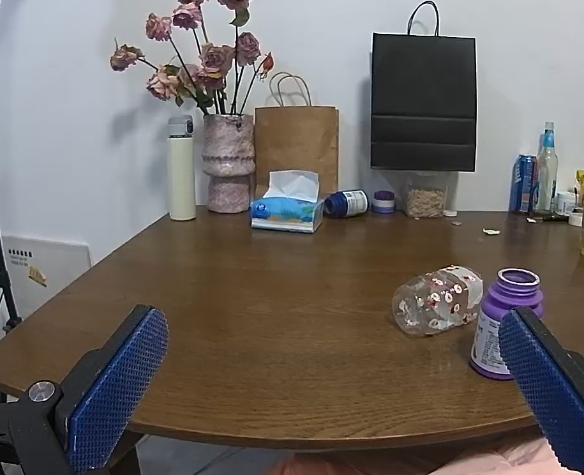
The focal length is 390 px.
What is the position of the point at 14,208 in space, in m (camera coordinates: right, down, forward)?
(-0.995, -0.071, 1.142)

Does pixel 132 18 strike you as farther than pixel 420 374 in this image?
Yes

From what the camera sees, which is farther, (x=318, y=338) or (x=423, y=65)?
(x=423, y=65)

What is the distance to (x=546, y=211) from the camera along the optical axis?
0.943 metres

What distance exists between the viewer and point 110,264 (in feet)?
2.017

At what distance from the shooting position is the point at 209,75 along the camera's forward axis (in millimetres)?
787

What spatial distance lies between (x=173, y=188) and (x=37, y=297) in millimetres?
842

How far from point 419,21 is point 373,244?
2.066 feet

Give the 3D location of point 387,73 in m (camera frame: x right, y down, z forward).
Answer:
(0.220, -0.380, 0.838)

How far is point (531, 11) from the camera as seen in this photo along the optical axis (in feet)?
2.756

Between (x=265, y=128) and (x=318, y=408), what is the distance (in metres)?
0.781

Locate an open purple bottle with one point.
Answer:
(493, 341)

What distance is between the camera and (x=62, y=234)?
3.786ft

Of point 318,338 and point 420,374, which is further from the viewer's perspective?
point 318,338

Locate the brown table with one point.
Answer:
(239, 299)

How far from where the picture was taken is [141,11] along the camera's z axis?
36.72 inches

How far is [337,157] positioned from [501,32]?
1.966ft

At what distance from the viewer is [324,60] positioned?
946mm

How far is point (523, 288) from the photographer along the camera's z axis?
0.310m
